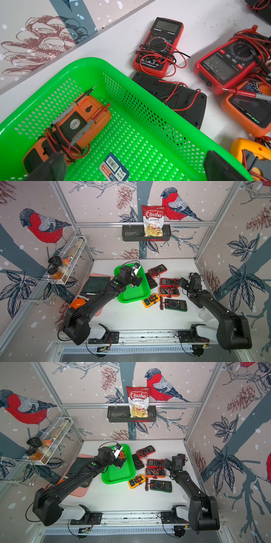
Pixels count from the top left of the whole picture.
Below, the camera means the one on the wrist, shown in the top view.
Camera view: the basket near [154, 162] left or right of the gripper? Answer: right
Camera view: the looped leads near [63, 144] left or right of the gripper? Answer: left
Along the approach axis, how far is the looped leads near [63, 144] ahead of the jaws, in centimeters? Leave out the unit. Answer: 12.7
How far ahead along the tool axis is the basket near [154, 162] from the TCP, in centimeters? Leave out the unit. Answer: 11.9
